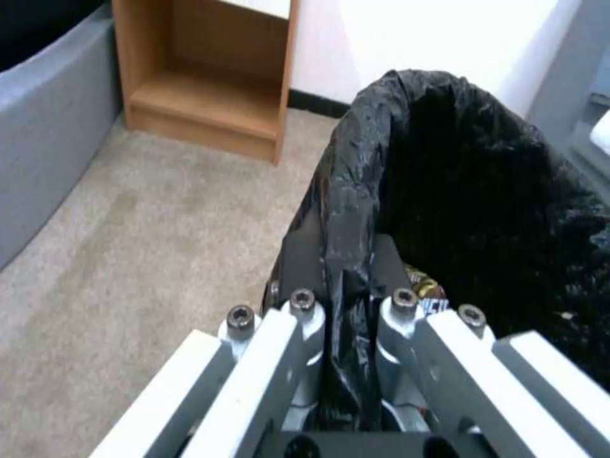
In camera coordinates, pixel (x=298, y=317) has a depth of 0.09 meters.
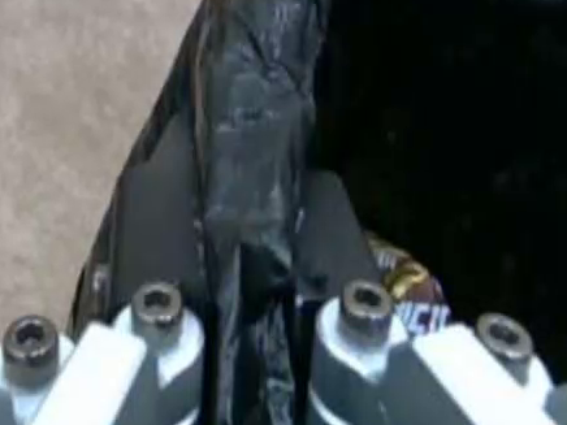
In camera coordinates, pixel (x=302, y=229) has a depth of 0.11 meters.
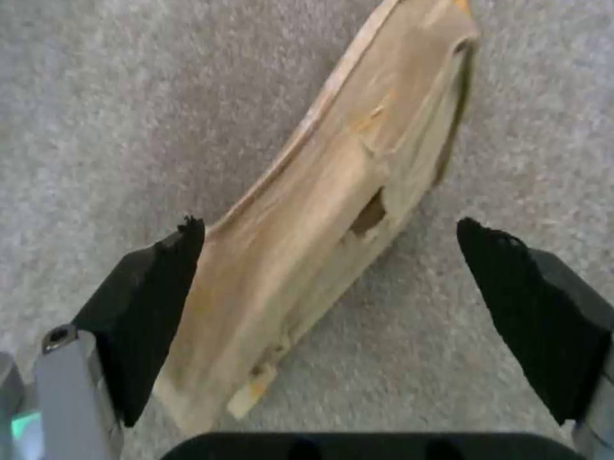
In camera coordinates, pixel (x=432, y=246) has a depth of 0.16 meters.
